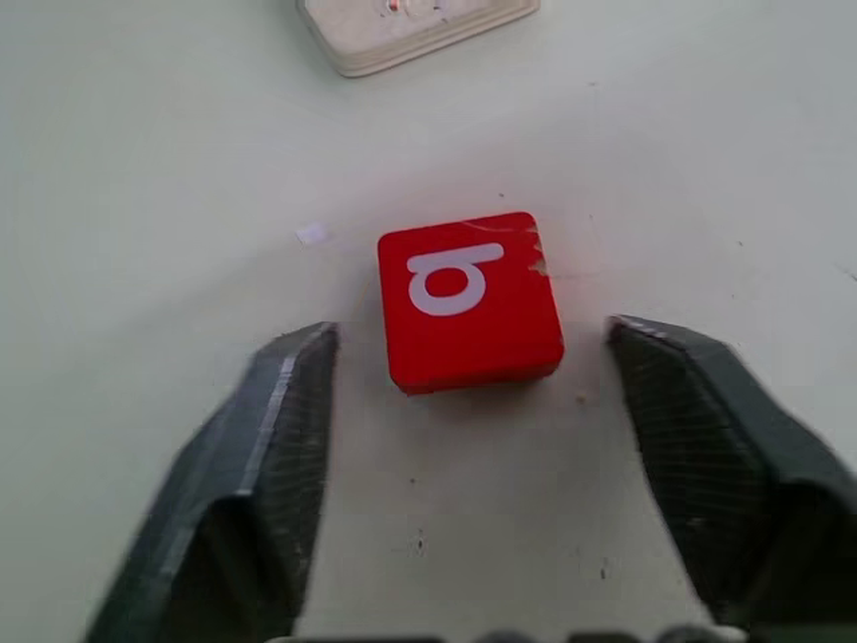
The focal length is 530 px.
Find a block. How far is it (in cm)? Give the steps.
Pixel: (469, 300)
Edge pixels: (384, 315), (550, 291)
Size in pixels = √((550 - 384)² + (315 - 291)²) = 168 px
Actual size ≈ 3.1 cm
Depth = focal length · actual size / size in pixels = 530 · 3.1 / 168 = 9.8 cm
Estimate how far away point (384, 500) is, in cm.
9.9
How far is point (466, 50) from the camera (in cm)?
14.4
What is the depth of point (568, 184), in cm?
12.5
